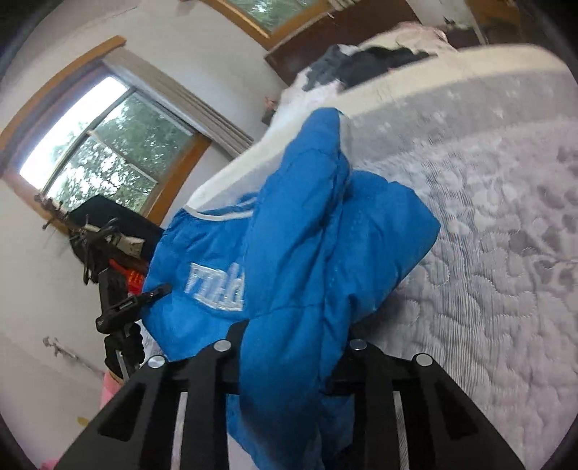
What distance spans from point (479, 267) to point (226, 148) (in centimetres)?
224.4

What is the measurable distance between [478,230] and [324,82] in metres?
2.035

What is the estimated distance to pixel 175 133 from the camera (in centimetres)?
182.2

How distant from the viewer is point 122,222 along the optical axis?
1.077 metres

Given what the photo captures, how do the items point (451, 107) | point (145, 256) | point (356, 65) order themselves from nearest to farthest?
point (451, 107) < point (356, 65) < point (145, 256)

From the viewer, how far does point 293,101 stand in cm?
177.6

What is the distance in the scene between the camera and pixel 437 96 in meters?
0.223

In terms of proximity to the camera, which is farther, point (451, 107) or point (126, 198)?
point (126, 198)

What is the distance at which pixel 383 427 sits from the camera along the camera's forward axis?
4.2 centimetres

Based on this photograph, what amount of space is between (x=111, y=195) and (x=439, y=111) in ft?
6.717

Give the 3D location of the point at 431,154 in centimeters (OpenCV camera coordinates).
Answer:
(16.0, -10.5, 19.8)

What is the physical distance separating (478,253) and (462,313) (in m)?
0.049

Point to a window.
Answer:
[98,141]

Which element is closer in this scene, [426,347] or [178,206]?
[426,347]

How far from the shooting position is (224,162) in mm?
2062

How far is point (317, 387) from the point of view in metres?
0.074

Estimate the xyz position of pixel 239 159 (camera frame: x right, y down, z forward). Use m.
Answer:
(-0.178, -0.312, 0.732)

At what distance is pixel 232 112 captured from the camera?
2112 millimetres
